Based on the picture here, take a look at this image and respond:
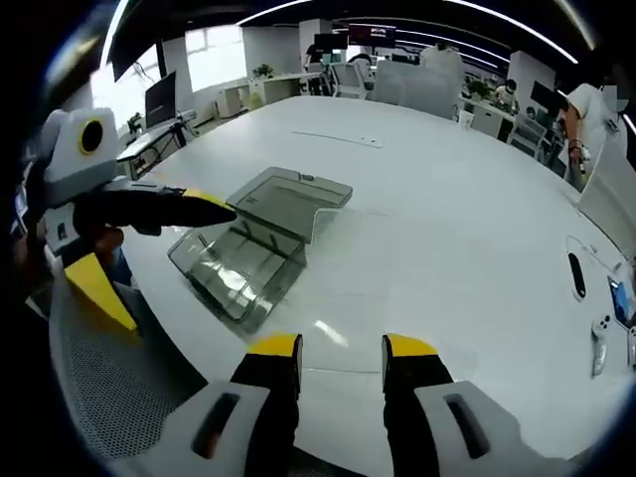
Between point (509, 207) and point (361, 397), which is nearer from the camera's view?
point (361, 397)

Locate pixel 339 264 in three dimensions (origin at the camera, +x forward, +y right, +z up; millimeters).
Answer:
(262, 5, -27)

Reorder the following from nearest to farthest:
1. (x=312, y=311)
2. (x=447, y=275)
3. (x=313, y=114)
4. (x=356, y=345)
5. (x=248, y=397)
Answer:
(x=248, y=397) → (x=356, y=345) → (x=312, y=311) → (x=447, y=275) → (x=313, y=114)

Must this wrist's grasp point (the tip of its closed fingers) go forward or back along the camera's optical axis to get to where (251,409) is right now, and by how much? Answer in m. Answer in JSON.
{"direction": "back", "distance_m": 0.084}

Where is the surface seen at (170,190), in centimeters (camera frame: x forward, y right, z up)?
(13.0, -13.6, 4.4)

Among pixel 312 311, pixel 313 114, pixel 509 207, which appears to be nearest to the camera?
pixel 312 311

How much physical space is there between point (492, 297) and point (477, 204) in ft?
0.693

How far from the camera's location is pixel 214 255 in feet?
0.891

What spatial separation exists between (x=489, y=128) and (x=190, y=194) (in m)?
2.906

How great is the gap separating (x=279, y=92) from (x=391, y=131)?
3864mm

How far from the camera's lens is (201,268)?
257 millimetres

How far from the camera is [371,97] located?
1879 mm

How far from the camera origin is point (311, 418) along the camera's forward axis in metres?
0.145

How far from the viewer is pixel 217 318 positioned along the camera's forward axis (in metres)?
0.212

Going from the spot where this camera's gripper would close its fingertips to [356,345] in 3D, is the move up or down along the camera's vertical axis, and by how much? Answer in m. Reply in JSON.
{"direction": "down", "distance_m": 0.049}

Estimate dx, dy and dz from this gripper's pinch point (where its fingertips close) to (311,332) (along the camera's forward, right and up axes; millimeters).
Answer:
(79, -36, -39)

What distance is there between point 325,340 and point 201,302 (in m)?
0.167

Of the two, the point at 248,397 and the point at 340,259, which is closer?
the point at 248,397

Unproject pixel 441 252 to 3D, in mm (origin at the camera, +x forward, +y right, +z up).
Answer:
(271, 151, -14)

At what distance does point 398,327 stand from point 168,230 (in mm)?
426

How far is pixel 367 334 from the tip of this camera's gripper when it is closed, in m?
0.088

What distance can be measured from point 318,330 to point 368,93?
2.400 meters

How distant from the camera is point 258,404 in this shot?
47mm

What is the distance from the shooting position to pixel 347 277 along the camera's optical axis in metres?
0.249

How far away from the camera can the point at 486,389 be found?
0.143 meters

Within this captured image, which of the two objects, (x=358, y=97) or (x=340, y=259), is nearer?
(x=340, y=259)

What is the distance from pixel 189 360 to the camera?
17.3cm
